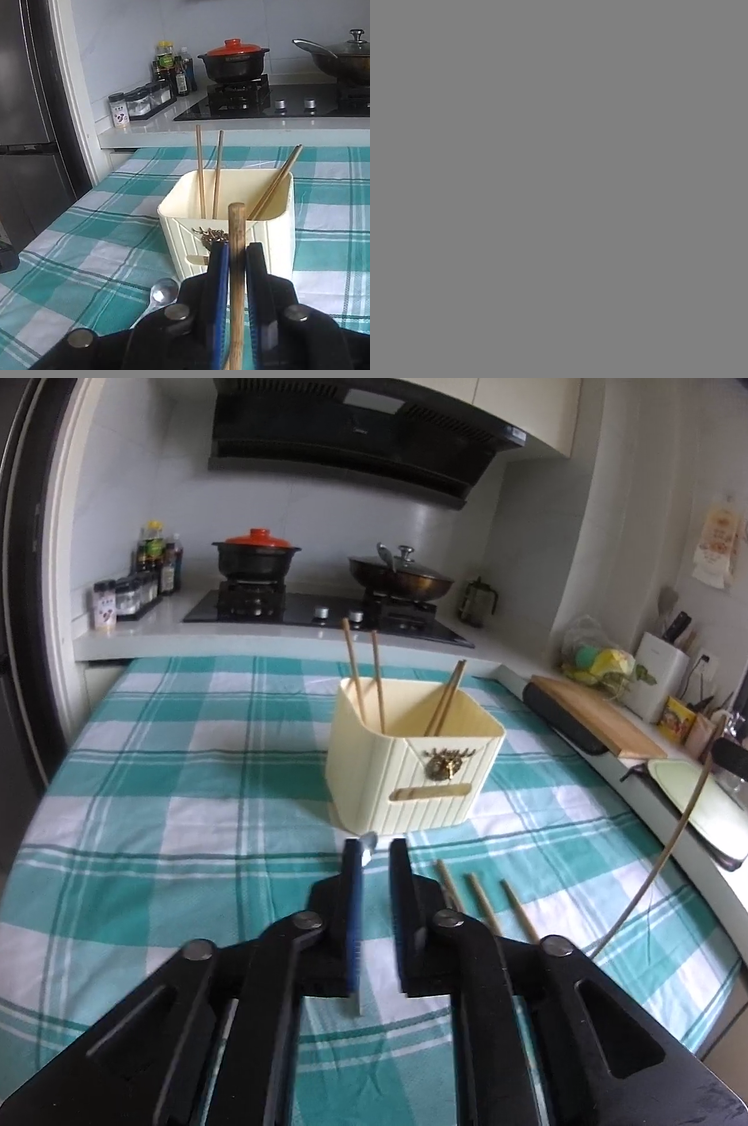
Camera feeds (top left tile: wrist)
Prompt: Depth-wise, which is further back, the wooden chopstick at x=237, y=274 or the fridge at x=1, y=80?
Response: fridge

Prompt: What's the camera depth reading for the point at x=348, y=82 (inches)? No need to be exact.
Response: 33

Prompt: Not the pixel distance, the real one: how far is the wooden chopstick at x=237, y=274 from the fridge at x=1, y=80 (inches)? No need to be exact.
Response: 51

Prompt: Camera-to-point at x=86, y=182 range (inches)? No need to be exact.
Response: 42

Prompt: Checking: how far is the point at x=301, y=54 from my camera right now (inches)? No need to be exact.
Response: 45

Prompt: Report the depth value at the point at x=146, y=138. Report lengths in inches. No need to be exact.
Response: 37

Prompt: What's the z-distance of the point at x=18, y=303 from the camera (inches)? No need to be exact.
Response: 18

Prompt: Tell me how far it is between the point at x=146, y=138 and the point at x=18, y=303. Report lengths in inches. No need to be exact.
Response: 24

